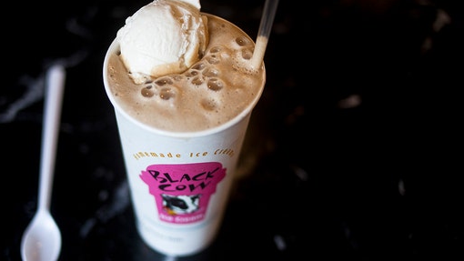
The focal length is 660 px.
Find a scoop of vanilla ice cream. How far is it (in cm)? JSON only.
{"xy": [164, 35], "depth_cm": 34.4}
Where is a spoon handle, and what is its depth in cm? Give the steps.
Pixel: (50, 131)
Edge pixels: (43, 207), (57, 65)
Span in the image = sqrt((57 - 43)^2 + (207 - 65)^2) = 143 px
True span: about 10.7 cm
Depth = focal length * true span / span in the image = 660 * 10.7 / 143 = 49.4 cm
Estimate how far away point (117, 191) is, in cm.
48.9
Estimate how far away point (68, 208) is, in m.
0.473
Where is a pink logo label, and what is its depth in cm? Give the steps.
Pixel: (183, 189)
Edge pixels: (152, 195), (225, 175)
Span in the image = sqrt((225 - 152)^2 + (195 - 175)^2) = 76 px
True span: about 4.4 cm
Depth = focal length * true span / span in the image = 660 * 4.4 / 76 = 38.2 cm
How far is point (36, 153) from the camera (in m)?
0.499
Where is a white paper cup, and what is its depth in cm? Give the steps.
Pixel: (179, 177)
Edge pixels: (116, 41), (194, 252)
Span in the image = sqrt((194 - 116)^2 + (252 - 41)^2) = 225 px
True span: about 13.0 cm
Depth = focal length * true span / span in the image = 660 * 13.0 / 225 = 38.1 cm
